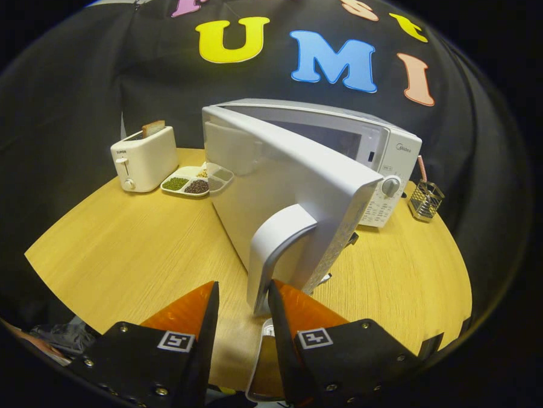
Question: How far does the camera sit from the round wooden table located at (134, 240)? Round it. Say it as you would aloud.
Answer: thirty-three centimetres

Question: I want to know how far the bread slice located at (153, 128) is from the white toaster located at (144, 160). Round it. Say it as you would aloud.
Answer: thirteen centimetres

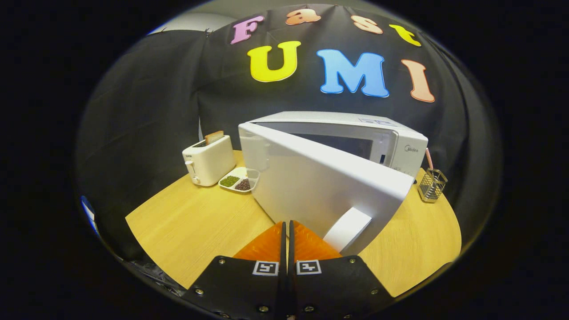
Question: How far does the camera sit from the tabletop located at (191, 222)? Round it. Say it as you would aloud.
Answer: thirty-three centimetres

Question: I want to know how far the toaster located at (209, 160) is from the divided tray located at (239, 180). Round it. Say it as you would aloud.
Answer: fourteen centimetres

